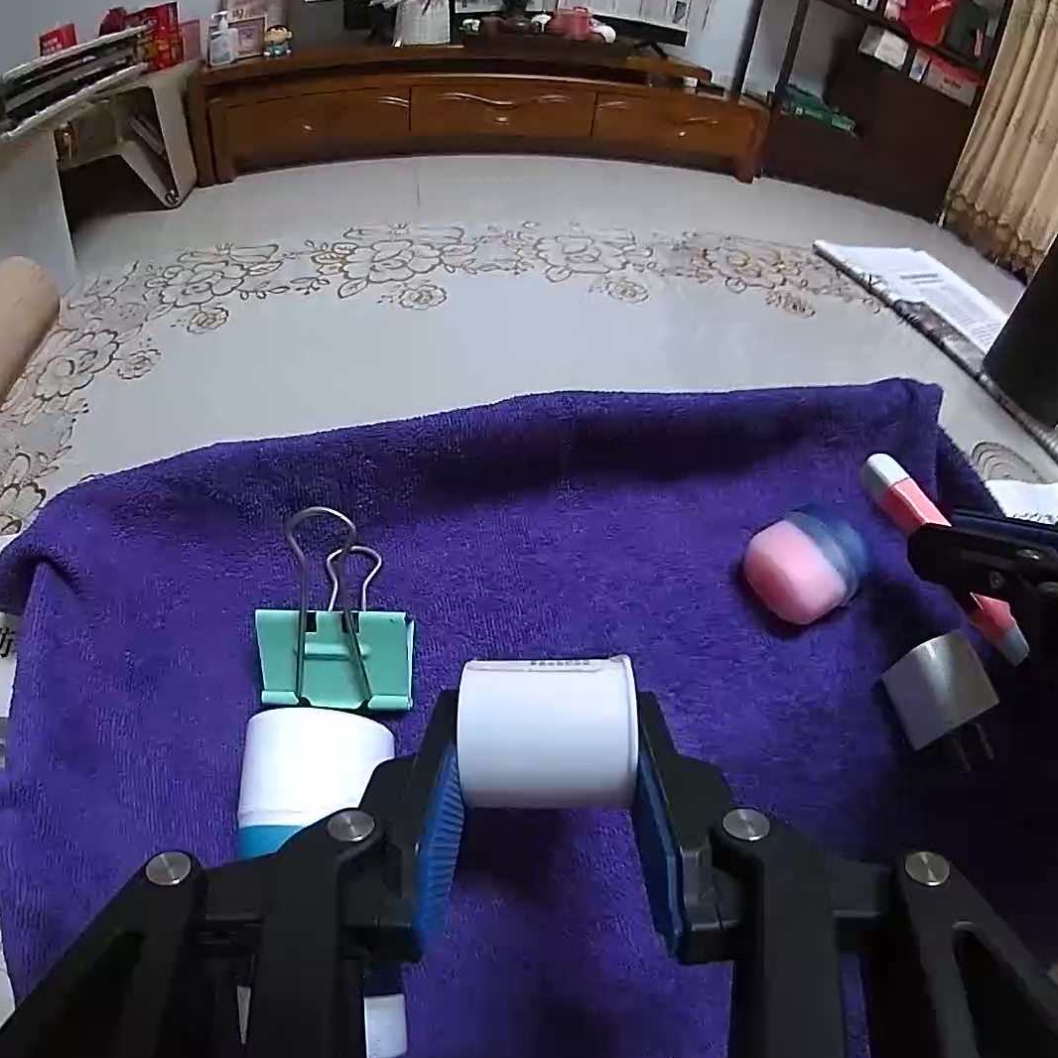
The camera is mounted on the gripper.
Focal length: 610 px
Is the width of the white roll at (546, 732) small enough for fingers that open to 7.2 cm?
Yep
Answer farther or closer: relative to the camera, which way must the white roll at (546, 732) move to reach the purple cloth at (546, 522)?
farther
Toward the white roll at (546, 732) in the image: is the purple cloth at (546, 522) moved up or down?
down
